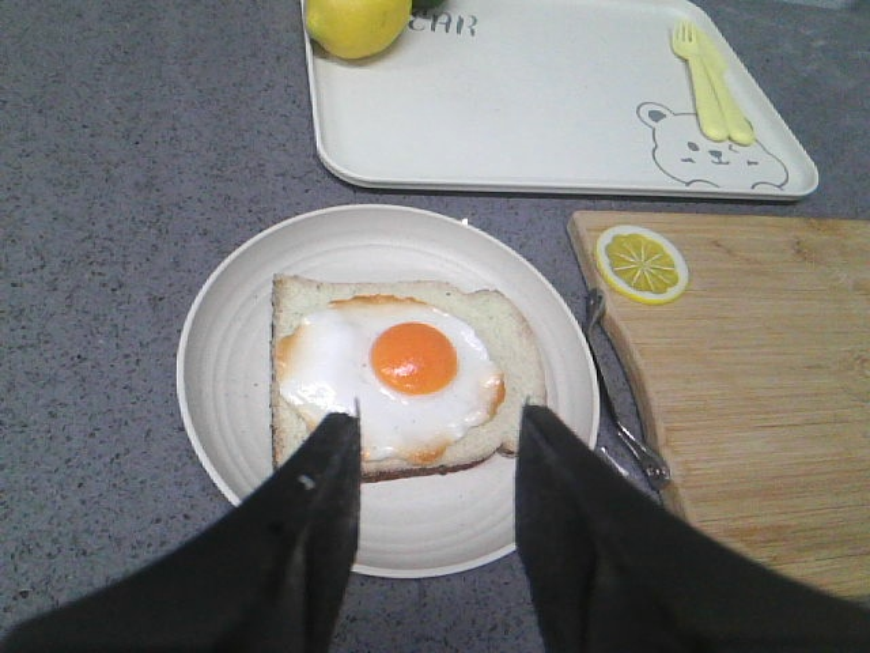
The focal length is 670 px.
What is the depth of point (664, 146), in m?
0.521
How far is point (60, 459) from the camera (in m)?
0.284
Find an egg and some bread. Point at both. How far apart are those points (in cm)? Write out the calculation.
Egg: at (400, 359), depth ≈ 31.6 cm
Bread: at (499, 325), depth ≈ 35.0 cm
Difference in the image plane ≈ 5.2 cm
Depth difference = 35.0 - 31.6 = 3.4 cm
Total distance = √(difference in the image plane² + depth difference²) = √(5.2² + 3.4²) = 6.2 cm
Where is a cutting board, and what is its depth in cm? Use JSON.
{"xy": [748, 370], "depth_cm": 37.6}
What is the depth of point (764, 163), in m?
0.533
